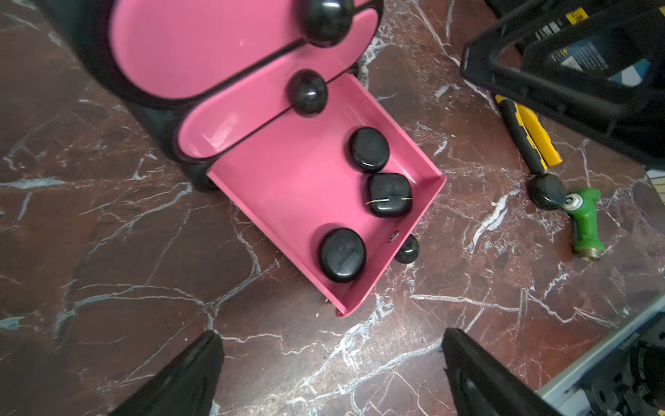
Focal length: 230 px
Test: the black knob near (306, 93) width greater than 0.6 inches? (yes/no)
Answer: Yes.
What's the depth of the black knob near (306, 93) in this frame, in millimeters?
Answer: Around 159 millimeters.
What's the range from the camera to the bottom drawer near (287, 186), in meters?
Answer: Around 0.24 meters.
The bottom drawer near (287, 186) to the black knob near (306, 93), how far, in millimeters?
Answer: Around 99 millimeters.
